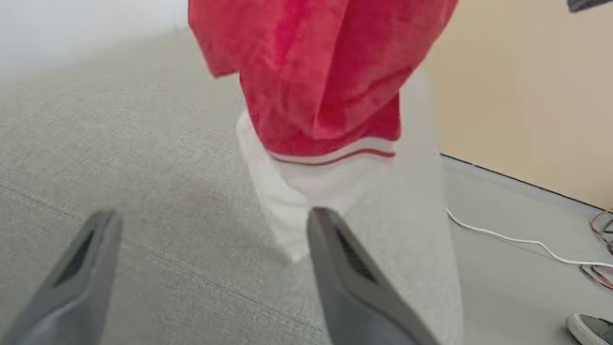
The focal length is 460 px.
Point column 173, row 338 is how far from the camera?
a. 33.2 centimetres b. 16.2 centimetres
a

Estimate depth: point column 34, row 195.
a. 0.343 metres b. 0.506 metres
a

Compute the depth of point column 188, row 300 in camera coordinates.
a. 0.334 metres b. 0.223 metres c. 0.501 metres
a

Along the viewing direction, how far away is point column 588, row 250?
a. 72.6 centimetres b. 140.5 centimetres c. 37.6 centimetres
b

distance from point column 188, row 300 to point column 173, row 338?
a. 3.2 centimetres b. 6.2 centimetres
a

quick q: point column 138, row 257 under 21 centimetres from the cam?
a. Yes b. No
b

